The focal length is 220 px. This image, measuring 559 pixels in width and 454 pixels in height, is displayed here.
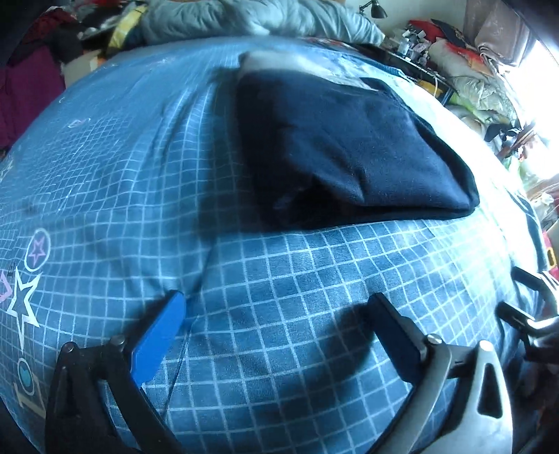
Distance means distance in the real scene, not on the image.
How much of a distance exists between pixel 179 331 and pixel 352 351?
0.319 ft

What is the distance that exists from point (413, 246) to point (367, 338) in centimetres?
8.3

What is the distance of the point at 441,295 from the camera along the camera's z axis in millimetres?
125

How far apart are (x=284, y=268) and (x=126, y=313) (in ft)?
0.34

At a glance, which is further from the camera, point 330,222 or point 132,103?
point 132,103

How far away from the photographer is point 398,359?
74mm

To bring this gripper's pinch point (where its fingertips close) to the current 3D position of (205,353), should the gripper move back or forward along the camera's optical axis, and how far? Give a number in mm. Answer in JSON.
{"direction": "back", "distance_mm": 33}

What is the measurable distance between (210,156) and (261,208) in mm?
71

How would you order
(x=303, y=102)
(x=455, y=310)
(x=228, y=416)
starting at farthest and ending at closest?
1. (x=303, y=102)
2. (x=455, y=310)
3. (x=228, y=416)

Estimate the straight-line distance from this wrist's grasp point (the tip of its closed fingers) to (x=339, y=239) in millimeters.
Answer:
53

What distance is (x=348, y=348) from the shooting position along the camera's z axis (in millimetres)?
106

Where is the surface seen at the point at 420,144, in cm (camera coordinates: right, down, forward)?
(14.5, -9.0, 17.4)

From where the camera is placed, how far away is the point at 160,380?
0.09m

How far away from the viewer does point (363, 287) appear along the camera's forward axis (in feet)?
0.41

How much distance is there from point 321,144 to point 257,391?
0.15m

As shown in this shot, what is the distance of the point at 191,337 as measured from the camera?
0.10 metres

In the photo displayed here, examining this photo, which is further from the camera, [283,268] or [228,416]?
[283,268]

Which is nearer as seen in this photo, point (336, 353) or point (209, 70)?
point (336, 353)

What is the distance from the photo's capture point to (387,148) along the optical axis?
0.505ft

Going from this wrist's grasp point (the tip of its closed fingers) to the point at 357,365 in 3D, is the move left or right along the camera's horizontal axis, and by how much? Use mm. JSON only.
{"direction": "right", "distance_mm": 45}

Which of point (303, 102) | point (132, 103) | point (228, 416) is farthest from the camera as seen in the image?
point (132, 103)

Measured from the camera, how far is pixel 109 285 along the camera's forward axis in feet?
0.35

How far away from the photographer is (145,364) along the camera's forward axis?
0.06 metres

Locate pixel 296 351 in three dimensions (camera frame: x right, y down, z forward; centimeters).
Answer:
(1.0, 6.3, 10.3)

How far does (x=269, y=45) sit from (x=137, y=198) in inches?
26.92

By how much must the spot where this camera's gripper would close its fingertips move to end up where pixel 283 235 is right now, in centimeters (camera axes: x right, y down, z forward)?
(0.4, -3.3, 0.8)

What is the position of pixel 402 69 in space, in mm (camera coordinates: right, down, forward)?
(785, -1027, 906)
